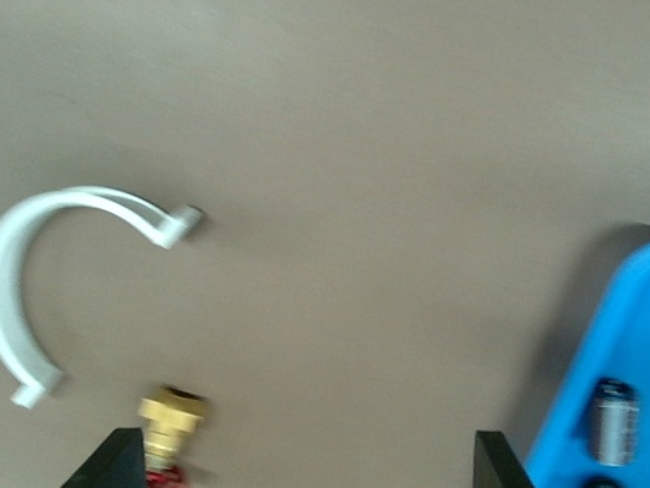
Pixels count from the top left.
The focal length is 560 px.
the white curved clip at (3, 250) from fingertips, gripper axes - 0.224 m to the left, then 0.042 m up, then 0.222 m forward
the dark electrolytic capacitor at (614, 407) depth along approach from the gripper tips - 0.167 m
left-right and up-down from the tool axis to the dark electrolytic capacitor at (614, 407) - 0.173 m to the right, then 0.048 m down
